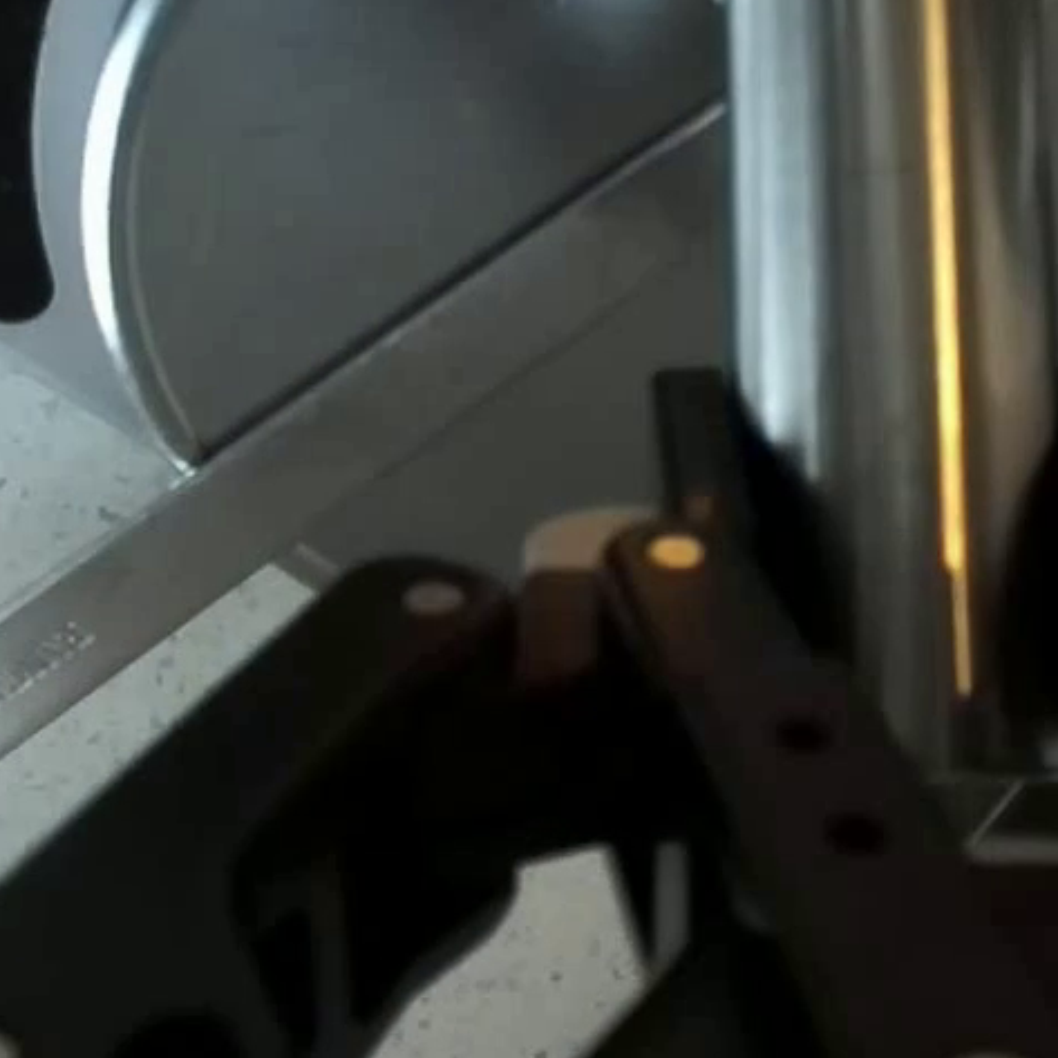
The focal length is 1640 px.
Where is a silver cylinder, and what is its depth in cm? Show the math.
Pixel: (893, 341)
Edge pixels: (735, 335), (1053, 326)
Span in the image = √((1053 - 735)² + (335 - 326)²) = 318 px
Real span ≈ 3.0 cm
Depth = focal length · real span / span in the image = 1640 · 3.0 / 318 = 15.5 cm
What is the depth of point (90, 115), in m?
0.196
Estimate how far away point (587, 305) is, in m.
0.214
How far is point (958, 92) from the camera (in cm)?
15.7
